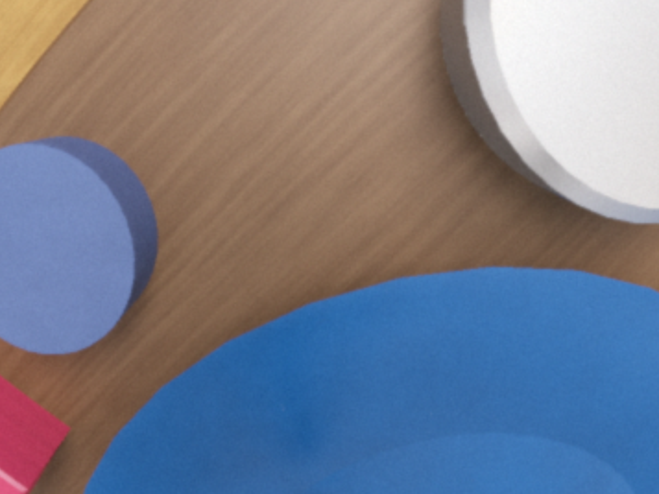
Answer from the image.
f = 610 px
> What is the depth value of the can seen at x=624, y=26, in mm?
103 millimeters
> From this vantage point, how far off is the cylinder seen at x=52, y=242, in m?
0.129 meters
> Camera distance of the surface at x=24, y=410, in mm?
155 millimeters
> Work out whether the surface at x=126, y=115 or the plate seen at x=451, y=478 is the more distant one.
the plate seen at x=451, y=478
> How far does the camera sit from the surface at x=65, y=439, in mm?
165 millimeters
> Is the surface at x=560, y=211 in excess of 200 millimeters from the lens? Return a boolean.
false
